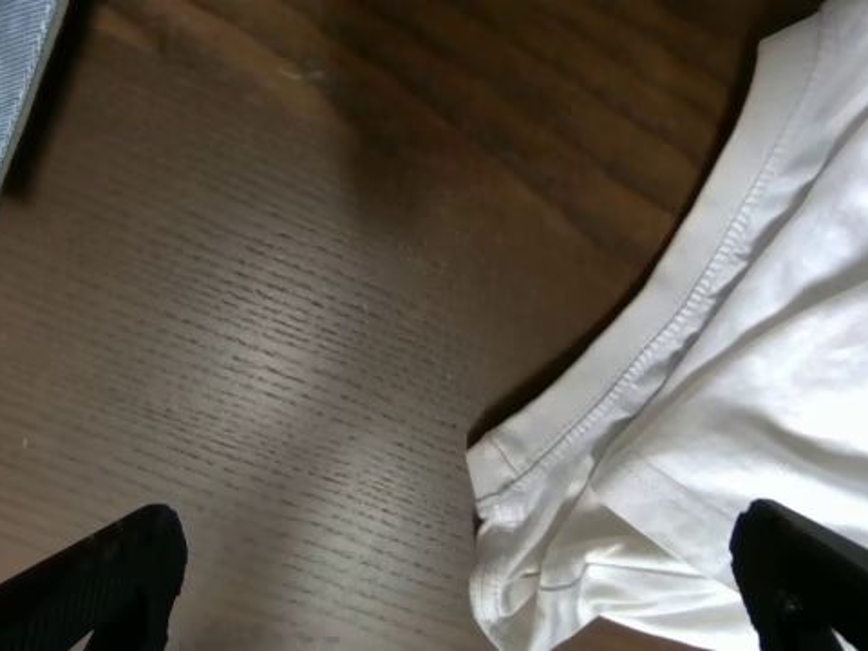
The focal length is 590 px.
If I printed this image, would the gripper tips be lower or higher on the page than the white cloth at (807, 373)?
lower
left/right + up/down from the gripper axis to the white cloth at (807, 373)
right 0.118 metres; down 0.029 metres
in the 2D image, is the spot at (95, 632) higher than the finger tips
no
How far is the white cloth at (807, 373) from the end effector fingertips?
0.157 metres
